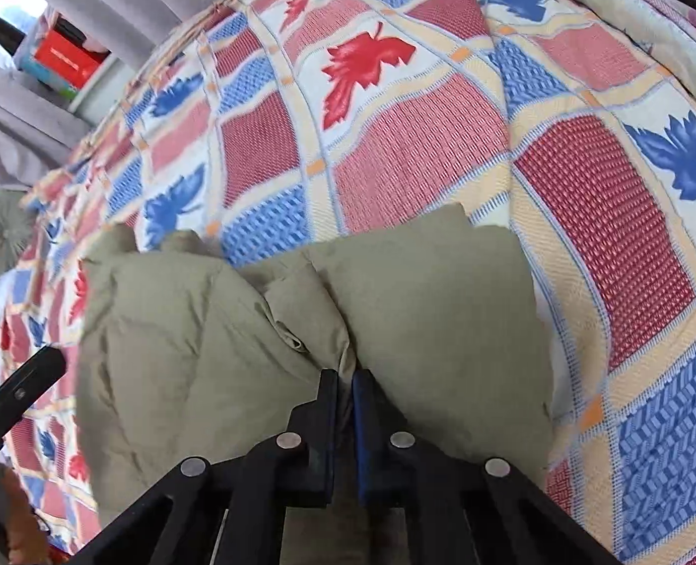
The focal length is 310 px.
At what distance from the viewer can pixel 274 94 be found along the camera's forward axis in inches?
13.03

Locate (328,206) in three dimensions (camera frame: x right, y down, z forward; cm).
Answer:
(-1.5, -5.9, 23.5)

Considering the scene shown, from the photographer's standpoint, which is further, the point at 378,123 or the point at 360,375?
the point at 378,123

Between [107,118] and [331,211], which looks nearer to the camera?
[331,211]

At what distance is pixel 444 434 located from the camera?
0.328 ft

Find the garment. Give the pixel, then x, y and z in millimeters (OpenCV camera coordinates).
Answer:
(426, 312), at (30, 11, 114)

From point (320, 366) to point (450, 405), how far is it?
5.4cm

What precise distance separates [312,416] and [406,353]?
0.043 metres

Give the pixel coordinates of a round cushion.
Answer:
(4,230)

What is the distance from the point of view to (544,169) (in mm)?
152

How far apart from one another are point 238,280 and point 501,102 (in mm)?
206

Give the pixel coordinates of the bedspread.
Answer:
(604,185)

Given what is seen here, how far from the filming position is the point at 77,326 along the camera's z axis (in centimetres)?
40.0

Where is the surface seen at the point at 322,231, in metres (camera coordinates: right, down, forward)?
(-0.019, -0.038, 0.228)

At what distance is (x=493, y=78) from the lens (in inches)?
7.03

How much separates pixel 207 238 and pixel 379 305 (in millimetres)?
239

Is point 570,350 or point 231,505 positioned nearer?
point 231,505

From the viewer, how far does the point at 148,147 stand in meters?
0.439

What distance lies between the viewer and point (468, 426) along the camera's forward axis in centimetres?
9.9

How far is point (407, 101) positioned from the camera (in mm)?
216

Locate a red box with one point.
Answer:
(63,60)
